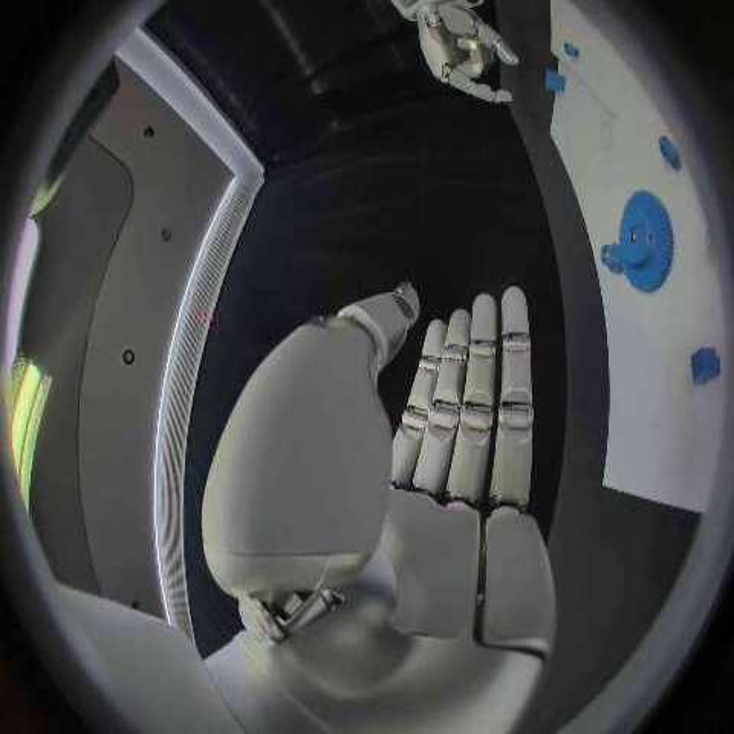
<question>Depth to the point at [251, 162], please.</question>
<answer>About 1.146 m from the camera.</answer>
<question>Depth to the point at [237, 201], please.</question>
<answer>About 1.110 m from the camera.</answer>
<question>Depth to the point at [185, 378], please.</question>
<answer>About 0.900 m from the camera.</answer>
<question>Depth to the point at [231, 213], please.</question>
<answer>About 1.089 m from the camera.</answer>
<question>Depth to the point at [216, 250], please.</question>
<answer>About 1.033 m from the camera.</answer>
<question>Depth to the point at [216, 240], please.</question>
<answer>About 1.030 m from the camera.</answer>
